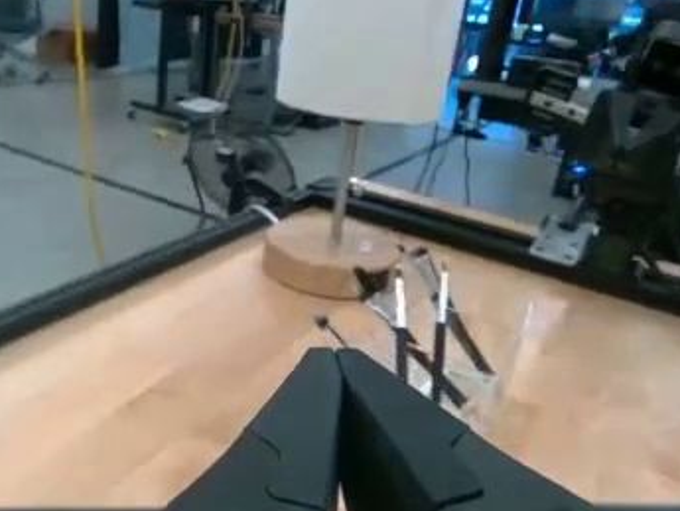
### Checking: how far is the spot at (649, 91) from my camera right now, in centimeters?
54.0 centimeters

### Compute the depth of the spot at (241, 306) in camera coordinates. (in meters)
0.563 meters

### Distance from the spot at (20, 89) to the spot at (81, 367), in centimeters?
538.9 centimeters

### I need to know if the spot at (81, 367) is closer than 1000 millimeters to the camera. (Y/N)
Y

